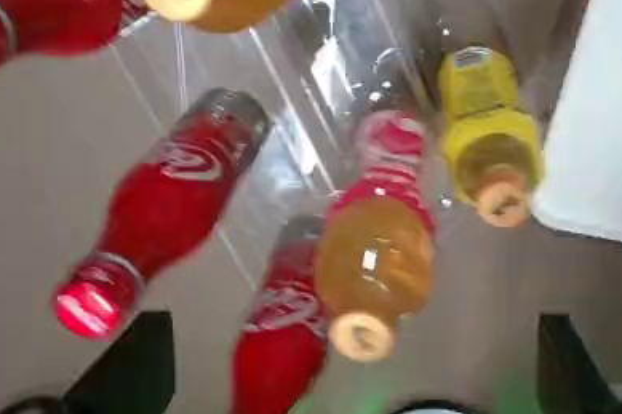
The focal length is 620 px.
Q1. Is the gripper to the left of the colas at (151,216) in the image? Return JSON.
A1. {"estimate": false}

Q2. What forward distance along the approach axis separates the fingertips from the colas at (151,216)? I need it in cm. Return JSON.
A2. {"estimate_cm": 12.5}

